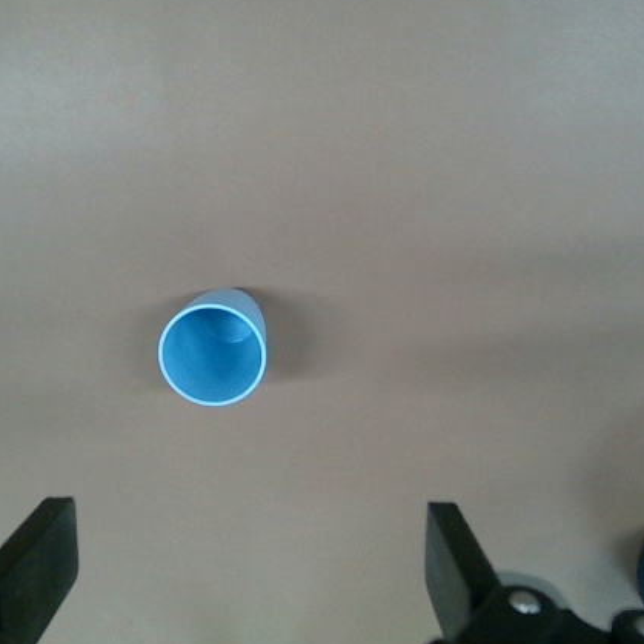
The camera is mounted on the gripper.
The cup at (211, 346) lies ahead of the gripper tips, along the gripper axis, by 349 millimeters.
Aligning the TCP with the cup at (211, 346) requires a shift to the left.
